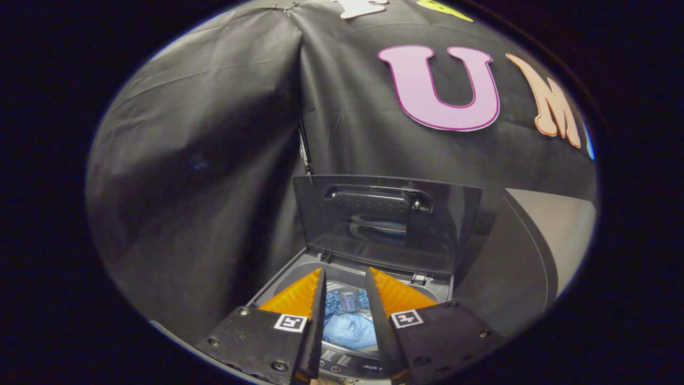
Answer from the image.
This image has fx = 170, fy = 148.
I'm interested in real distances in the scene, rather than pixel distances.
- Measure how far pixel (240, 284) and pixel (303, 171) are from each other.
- roughly 0.429 m
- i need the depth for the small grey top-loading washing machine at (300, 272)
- roughly 0.319 m
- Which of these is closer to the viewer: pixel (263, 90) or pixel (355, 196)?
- pixel (355, 196)
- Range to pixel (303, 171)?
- roughly 0.520 m
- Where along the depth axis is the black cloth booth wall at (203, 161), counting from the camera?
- roughly 0.277 m
